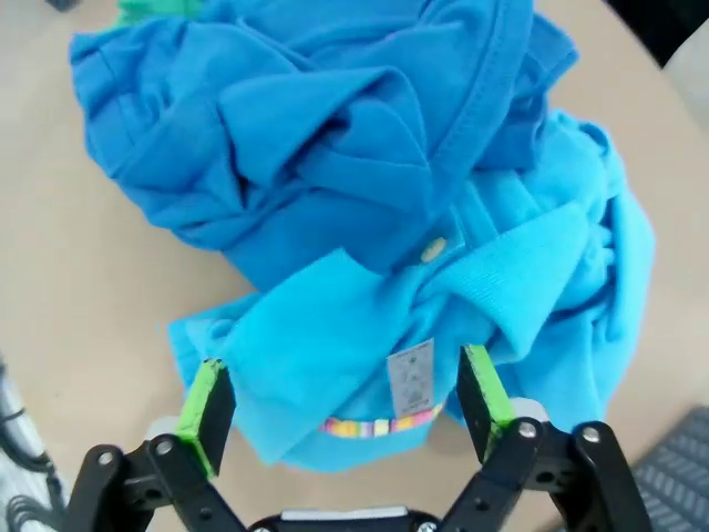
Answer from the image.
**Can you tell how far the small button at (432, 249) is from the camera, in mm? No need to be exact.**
138 mm

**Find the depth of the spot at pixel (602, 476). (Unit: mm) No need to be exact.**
71 mm

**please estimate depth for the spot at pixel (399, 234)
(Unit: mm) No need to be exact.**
140 mm

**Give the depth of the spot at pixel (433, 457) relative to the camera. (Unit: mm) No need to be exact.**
216 mm

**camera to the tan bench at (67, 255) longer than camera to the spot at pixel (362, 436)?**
yep

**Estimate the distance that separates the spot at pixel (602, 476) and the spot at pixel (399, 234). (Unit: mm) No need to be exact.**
100 mm

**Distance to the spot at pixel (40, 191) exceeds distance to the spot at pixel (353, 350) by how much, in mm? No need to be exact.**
125 mm

